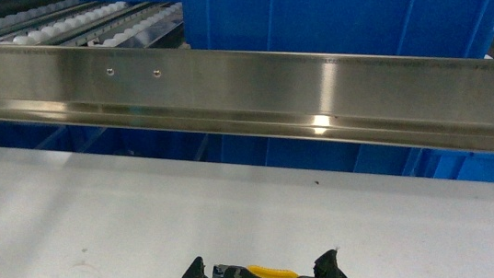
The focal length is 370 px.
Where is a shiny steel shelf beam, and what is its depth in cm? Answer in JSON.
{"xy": [456, 103], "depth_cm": 38.5}
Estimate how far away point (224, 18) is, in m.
0.391
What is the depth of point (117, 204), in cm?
47.8
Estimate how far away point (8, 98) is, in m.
0.470
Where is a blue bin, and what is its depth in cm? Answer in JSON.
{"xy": [391, 5], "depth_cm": 36.0}
